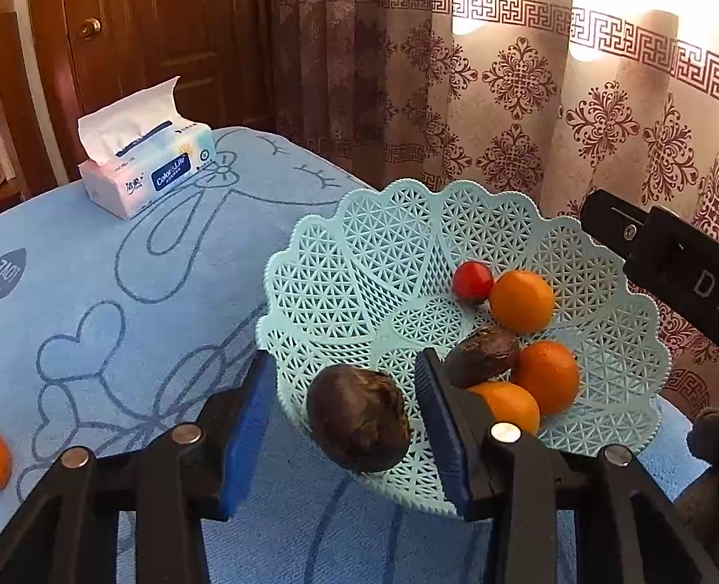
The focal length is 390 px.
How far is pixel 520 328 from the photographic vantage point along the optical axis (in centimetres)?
22.1

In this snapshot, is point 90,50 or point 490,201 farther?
point 90,50

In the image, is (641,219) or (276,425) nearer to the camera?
(641,219)

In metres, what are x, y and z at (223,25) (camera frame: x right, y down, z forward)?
(-0.431, -0.838, 0.969)

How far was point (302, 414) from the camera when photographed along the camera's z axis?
0.444 ft

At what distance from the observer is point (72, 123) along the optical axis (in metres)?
0.930

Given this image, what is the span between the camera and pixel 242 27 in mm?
998

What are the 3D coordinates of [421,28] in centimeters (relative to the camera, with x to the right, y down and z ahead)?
(14.6, -58.8, 72.3)

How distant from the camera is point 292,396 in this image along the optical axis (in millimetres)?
140

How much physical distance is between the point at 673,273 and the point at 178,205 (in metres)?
0.363

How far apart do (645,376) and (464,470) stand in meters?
0.154

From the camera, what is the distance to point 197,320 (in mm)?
236

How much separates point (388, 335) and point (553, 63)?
0.562m

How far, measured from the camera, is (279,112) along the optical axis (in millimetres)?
1049

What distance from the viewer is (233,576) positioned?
0.429ft

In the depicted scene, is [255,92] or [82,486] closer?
[82,486]

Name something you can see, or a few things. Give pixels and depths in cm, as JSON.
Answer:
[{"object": "dark brown round fruit", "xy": [357, 416], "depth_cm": 9.9}, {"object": "dark wrinkled fruit", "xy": [483, 356], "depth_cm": 18.0}, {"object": "tissue box", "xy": [147, 165], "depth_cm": 31.3}, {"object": "pale green lattice basket", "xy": [350, 260], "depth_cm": 24.1}]

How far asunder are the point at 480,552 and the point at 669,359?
0.129 metres
